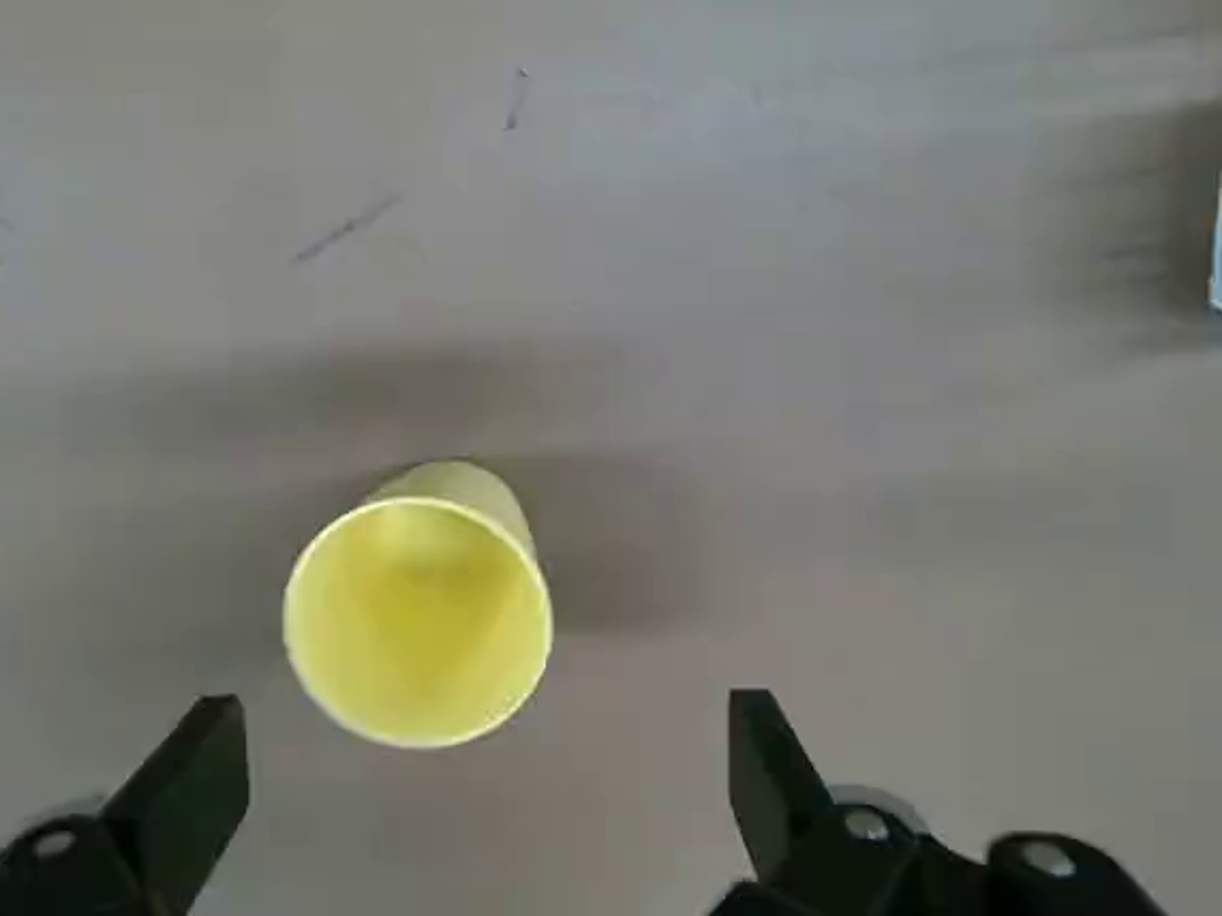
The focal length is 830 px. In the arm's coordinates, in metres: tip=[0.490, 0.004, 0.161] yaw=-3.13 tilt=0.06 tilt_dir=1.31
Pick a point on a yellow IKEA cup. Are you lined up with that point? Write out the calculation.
Yellow IKEA cup: at (420, 617)
Where the gripper would land: (517, 539)
Error right in the image ≈ -0.036 m
Error up in the image ≈ -0.043 m
Image right, in the arm's axes = (cos(yaw), sin(yaw)) = (cos(-3.13), sin(-3.13)) = (-1.000, -0.012)
Image up, in the arm's axes = (-sin(yaw), cos(yaw)) = (0.012, -1.000)
Move = error right * image right + error up * image up = -0.036 * (-1.000, -0.012) + (-0.043) * (0.012, -1.000) = (0.035, 0.043) m
New position = tip + move = (0.490, 0.004) + (0.035, 0.043) = (0.525, 0.047) m
Length of the move = sqrt(0.035^2 + 0.043^2) = 0.055 m
Lined up (within 0.02 m)? 0.055 >= 0.02, so no
